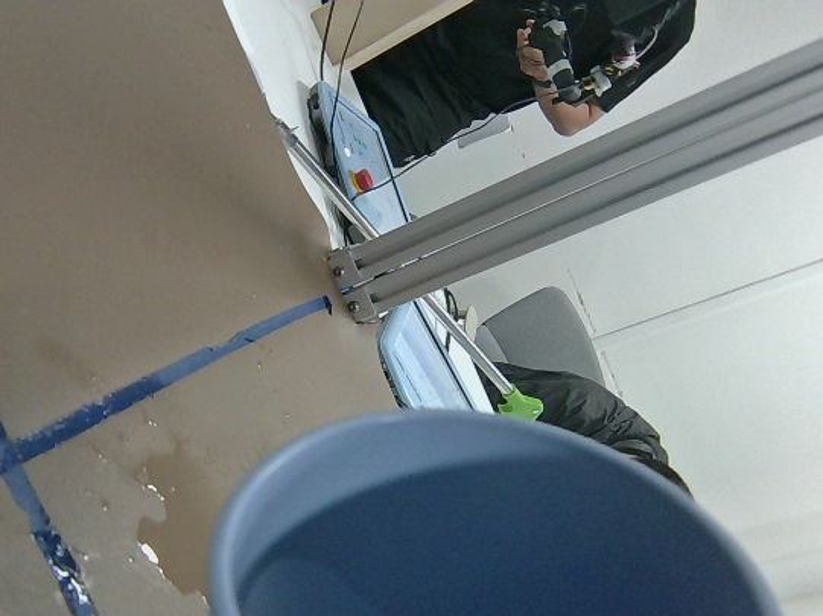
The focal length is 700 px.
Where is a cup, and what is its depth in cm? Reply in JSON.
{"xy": [487, 578], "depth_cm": 15.1}
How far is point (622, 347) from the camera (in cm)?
247.8
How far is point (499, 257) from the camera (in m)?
0.572
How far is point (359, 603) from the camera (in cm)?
15.5
